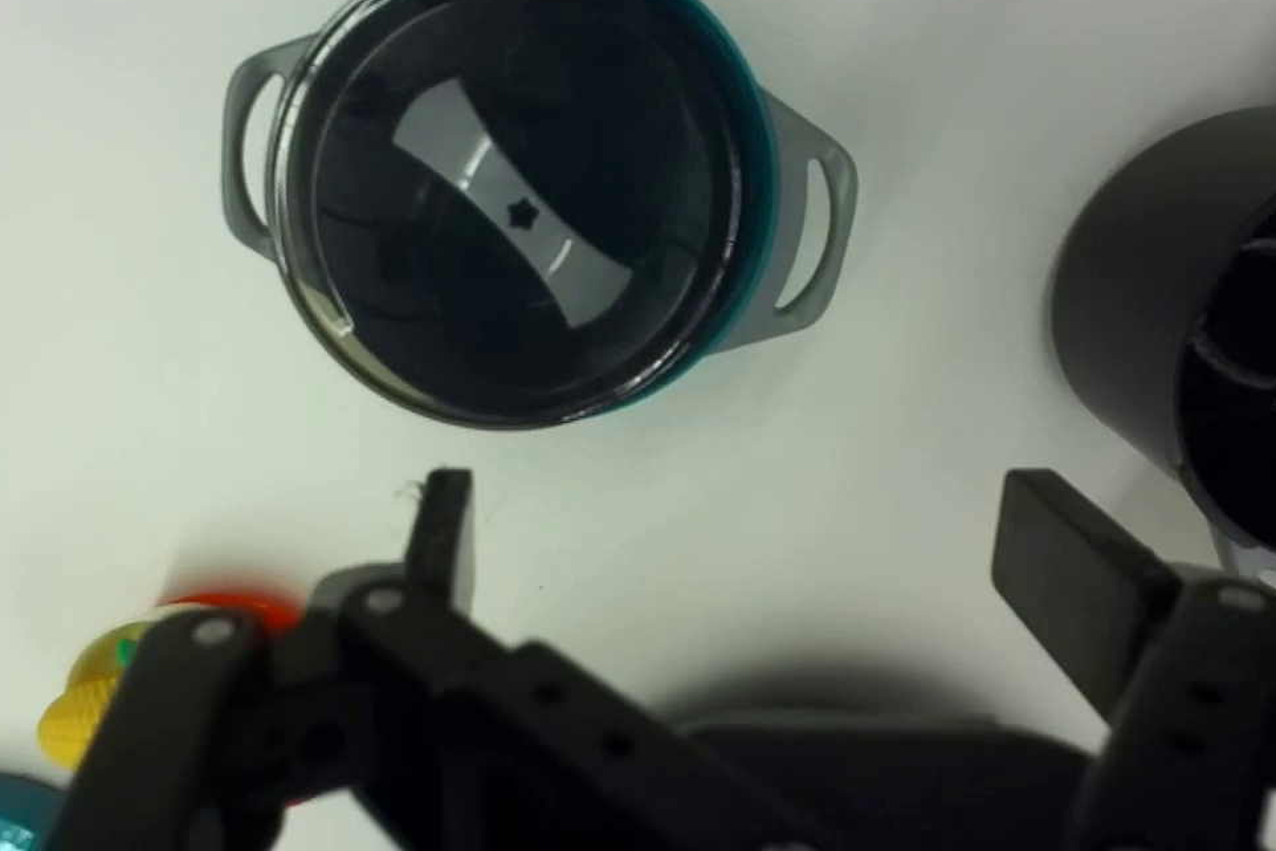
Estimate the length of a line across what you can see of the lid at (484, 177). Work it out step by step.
True size ≈ 10.7 cm
Edge pixels: (275, 156), (742, 204)
Size in the image = sqrt((742 - 275)^2 + (204 - 156)^2) = 469 px
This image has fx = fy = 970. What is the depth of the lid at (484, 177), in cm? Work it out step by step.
Distance = focal length * true size / size in the image = 970 * 10.7 / 469 = 22.1 cm
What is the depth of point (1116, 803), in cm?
7.5
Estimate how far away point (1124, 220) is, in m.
0.279
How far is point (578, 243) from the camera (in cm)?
21.7
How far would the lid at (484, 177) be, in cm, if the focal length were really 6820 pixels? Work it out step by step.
Distance = focal length * true size / size in the image = 6820 * 10.7 / 469 = 155.6 cm
